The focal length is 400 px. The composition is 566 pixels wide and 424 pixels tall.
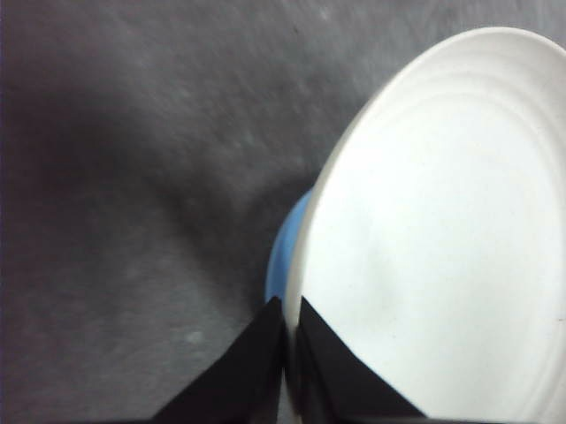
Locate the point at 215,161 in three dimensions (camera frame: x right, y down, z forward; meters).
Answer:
(-0.055, -0.038, 0.296)

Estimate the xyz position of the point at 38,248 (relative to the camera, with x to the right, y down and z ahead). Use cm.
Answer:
(-14.6, 2.1, 23.5)

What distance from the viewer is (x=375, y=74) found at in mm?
385

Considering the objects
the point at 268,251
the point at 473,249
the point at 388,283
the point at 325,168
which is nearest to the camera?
the point at 325,168

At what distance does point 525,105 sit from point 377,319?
0.388 feet

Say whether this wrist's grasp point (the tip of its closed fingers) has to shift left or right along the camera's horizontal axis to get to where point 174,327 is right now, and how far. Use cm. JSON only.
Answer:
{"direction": "left", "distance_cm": 7.3}

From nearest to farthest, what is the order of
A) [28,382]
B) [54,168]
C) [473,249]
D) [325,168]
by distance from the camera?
[325,168]
[473,249]
[28,382]
[54,168]

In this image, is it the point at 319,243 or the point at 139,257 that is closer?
the point at 319,243

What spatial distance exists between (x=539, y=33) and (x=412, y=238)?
52.4 centimetres

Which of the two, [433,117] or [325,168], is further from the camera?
[433,117]

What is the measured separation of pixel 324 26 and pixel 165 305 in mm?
285

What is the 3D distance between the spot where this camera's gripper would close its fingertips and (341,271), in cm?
2.3

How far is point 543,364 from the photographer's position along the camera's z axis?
218mm

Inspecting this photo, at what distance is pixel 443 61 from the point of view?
136 millimetres

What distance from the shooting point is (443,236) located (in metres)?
0.17

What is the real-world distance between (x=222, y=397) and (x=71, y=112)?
0.25 m

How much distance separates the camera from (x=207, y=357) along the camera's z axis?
0.26 m

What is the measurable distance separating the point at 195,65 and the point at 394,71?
19.8 cm

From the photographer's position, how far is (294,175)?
0.32 metres

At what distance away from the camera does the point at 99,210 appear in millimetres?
254

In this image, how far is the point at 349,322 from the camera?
5.53 inches

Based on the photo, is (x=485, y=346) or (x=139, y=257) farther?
(x=139, y=257)

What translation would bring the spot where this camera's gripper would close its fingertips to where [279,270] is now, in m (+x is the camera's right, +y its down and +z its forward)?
(-0.008, 0.009, 0.145)

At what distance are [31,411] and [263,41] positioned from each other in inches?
12.03

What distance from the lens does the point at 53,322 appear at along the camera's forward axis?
227 millimetres

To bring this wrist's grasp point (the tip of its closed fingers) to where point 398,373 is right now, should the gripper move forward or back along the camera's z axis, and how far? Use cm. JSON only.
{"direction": "forward", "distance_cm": 3.7}

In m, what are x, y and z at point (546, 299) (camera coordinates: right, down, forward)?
(0.142, 0.048, 0.223)
